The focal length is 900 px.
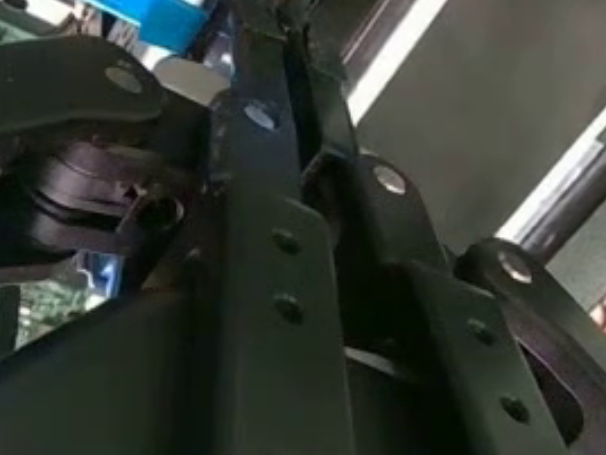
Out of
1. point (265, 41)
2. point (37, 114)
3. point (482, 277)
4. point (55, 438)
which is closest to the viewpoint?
point (55, 438)

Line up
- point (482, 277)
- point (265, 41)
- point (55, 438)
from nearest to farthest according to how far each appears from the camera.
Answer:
point (55, 438)
point (482, 277)
point (265, 41)

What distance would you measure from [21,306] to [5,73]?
10.00 inches

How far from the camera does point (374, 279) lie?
0.11 metres

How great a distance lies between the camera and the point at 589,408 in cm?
11.0

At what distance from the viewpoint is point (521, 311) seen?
4.58 inches

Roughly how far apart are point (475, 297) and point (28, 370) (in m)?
0.05

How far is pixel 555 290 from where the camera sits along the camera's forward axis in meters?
0.12

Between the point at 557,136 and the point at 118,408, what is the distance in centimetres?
13.7

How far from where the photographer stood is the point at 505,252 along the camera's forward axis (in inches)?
5.03

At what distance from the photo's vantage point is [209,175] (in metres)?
0.10

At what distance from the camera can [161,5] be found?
0.16 m

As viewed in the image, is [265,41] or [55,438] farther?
[265,41]

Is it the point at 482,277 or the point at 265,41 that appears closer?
the point at 482,277

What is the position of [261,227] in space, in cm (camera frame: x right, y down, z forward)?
(-0.4, 0.0, 9.1)

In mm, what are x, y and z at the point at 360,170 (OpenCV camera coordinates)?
(8, -8, 128)

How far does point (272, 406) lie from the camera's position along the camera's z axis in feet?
0.23

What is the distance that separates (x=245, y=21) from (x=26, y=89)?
0.188 feet

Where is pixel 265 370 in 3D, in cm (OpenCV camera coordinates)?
(-0.3, 1.1, 7.5)

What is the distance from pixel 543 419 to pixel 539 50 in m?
0.15

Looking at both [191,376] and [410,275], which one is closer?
[191,376]

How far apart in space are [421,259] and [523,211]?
7.9cm

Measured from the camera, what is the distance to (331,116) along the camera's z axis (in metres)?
0.14
